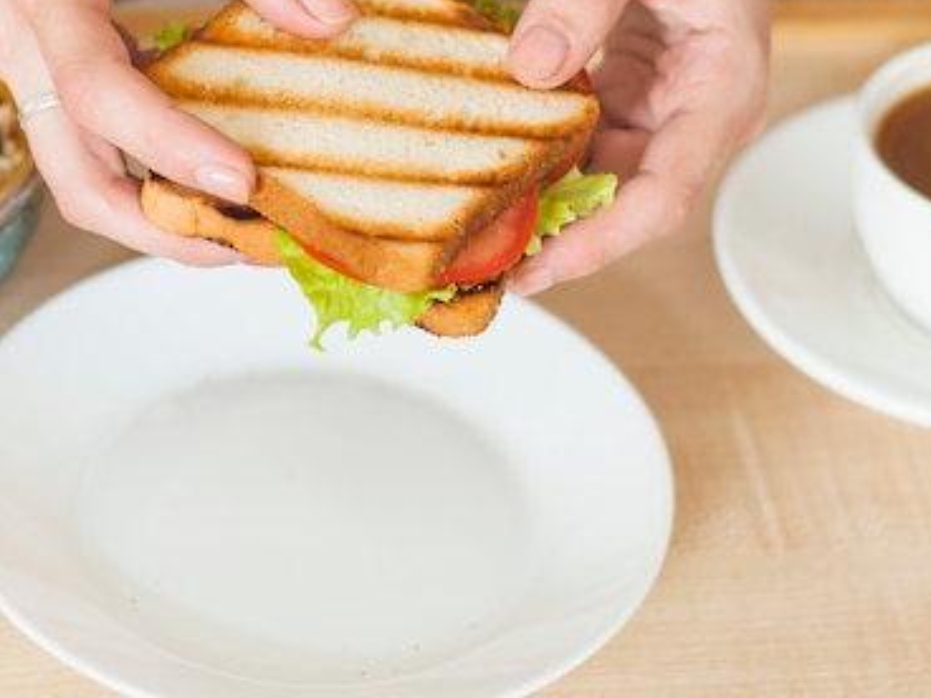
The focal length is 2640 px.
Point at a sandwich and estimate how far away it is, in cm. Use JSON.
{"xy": [380, 145], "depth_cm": 68.5}
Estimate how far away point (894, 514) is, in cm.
71.0
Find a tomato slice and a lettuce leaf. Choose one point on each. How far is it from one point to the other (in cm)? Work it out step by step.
Tomato slice: pixel (494, 244), depth ≈ 68.0 cm
Lettuce leaf: pixel (411, 307), depth ≈ 66.9 cm
Difference in the image plane ≈ 2.7 cm
Depth difference = 68.0 - 66.9 = 1.1 cm
Total distance = √(difference in the image plane² + depth difference²) = √(2.7² + 1.1²) = 2.9 cm
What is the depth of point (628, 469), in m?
0.694
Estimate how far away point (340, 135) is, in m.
0.683
